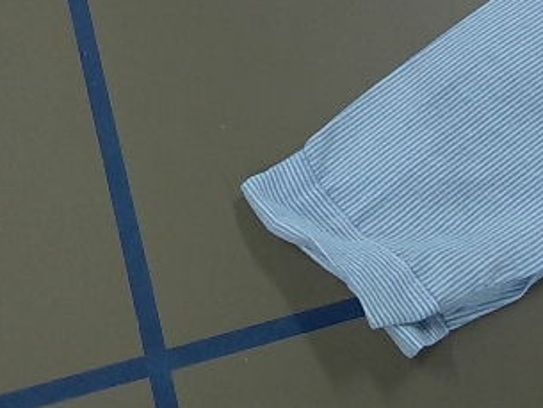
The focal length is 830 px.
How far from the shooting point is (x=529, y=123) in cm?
42.0

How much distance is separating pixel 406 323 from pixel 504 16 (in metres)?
0.180

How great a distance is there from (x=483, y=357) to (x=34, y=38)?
0.905 feet

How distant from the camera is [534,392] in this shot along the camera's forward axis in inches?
15.06

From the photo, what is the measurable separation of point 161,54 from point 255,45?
49 millimetres

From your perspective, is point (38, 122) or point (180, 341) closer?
point (180, 341)

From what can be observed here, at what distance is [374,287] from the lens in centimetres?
37.0

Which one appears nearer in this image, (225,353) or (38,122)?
(225,353)

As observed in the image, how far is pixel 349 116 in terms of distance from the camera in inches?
16.57

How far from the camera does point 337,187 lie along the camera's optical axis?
40.5 cm

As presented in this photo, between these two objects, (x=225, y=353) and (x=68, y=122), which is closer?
(x=225, y=353)

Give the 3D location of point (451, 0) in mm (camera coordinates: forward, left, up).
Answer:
(445, -99, 111)

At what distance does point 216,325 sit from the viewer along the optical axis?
1.278 feet

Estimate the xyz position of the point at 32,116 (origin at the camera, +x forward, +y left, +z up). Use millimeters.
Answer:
(419, 119, 44)

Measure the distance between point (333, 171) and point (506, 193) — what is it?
0.286 feet

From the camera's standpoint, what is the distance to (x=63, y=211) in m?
0.404

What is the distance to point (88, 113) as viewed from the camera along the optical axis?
420mm

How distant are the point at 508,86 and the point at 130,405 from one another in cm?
24.3

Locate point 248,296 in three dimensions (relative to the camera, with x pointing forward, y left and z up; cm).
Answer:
(39.4, 1.1, -4.3)

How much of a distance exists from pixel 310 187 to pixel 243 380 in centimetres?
9.6

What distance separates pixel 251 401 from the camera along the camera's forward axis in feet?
1.246
